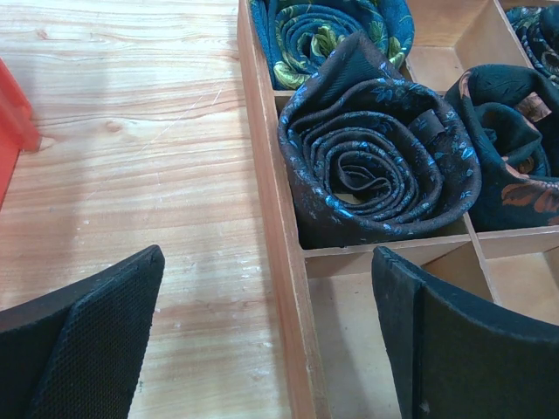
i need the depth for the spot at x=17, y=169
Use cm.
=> 20.0 cm
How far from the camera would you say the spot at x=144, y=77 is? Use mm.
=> 237 mm
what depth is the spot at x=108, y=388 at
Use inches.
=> 4.0 in
